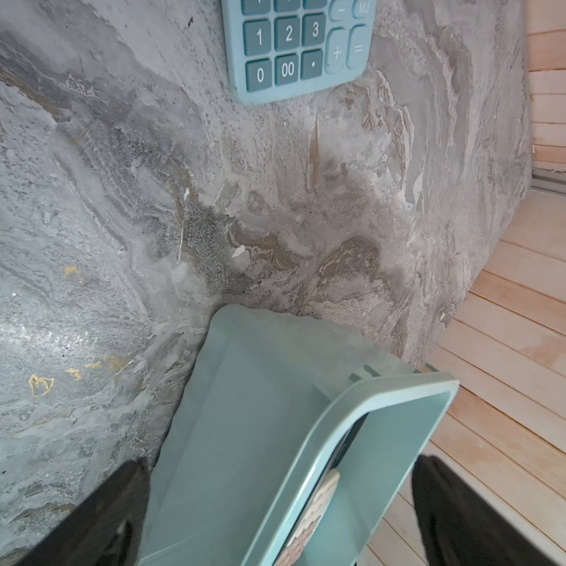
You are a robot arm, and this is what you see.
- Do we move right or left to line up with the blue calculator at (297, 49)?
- From what I can see, right.
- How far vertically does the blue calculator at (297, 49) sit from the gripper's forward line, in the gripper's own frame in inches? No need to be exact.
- 5 inches up in the wrist view.
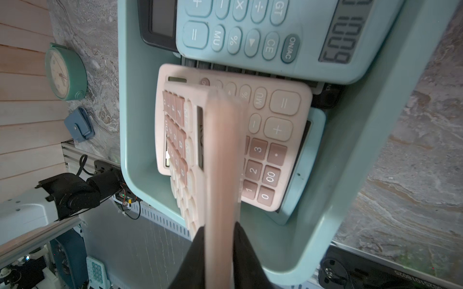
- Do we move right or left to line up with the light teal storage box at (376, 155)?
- From what I can see, right.
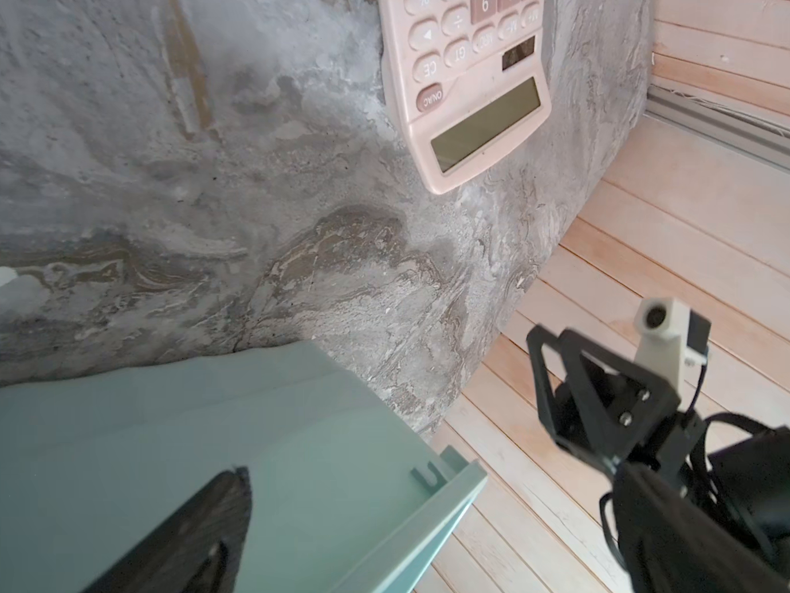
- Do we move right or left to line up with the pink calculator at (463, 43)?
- From what I can see, right.
